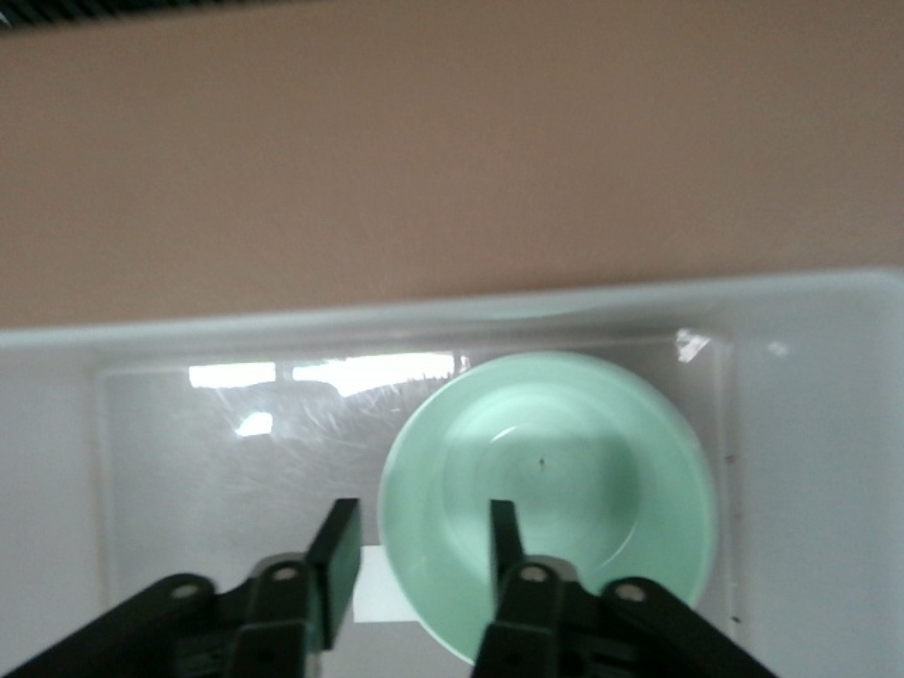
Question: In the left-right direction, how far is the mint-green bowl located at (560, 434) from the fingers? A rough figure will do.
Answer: About 6 cm right, I think.

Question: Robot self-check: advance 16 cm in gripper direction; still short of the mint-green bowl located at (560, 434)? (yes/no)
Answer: no

